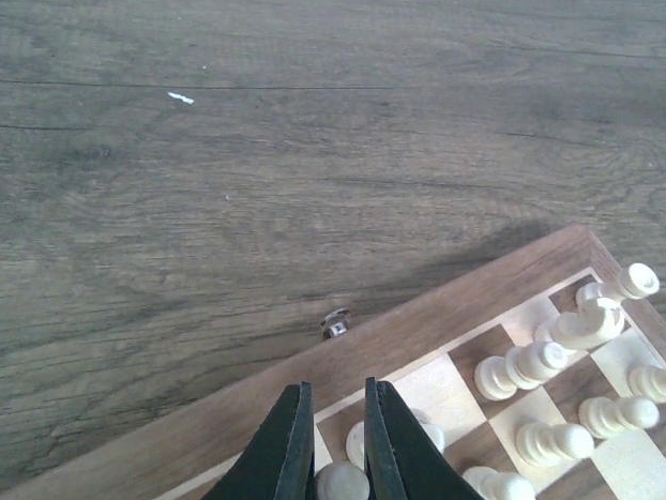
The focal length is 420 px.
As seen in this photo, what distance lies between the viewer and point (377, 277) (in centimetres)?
21.0

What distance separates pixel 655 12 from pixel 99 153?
49.3cm

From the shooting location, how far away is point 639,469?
0.163 meters

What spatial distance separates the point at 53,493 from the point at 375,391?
4.48 inches

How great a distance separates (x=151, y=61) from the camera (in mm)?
250

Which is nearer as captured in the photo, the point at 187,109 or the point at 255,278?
the point at 255,278

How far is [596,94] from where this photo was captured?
317 millimetres

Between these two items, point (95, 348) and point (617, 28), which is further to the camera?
point (617, 28)

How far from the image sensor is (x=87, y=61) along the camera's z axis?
9.51 inches

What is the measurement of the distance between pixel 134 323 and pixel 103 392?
0.029m

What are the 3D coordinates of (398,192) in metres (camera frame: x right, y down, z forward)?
(0.037, -0.033, 0.238)

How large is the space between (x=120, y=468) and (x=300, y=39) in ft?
0.868

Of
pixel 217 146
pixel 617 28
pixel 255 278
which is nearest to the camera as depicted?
pixel 255 278

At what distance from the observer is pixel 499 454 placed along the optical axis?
15.7 centimetres

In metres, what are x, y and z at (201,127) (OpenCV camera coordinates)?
(-0.073, -0.068, 0.234)

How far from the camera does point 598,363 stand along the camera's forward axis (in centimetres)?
18.2

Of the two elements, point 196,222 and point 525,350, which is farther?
point 196,222

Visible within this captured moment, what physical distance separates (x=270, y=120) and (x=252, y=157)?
1.19 inches

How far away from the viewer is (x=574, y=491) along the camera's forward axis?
155 mm

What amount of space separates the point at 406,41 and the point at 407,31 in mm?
12

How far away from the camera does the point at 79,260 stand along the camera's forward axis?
0.614 ft

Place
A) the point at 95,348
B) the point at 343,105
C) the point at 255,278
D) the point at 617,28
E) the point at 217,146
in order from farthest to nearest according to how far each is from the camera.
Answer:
the point at 617,28 > the point at 343,105 > the point at 217,146 > the point at 255,278 > the point at 95,348

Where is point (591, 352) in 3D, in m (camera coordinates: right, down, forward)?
(0.116, 0.046, 0.184)
